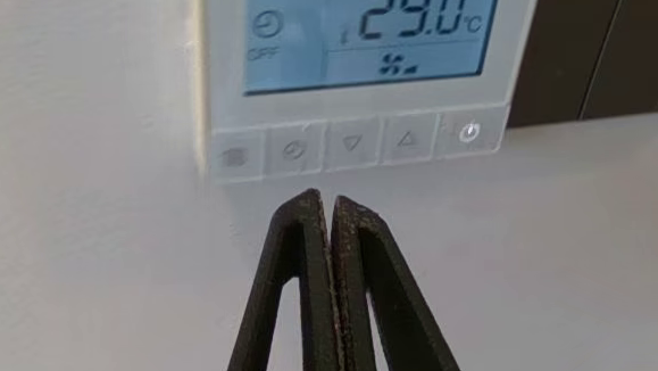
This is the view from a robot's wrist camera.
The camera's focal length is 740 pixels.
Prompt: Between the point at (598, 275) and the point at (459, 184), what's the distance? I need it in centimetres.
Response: approx. 8.9cm

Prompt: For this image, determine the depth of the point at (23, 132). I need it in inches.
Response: approx. 7.6in

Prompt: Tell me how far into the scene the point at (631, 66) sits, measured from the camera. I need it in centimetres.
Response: approx. 23.6cm

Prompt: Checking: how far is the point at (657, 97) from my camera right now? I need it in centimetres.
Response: approx. 24.7cm

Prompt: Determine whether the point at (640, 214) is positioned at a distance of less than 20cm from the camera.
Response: nope

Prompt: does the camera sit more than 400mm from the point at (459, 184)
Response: nope

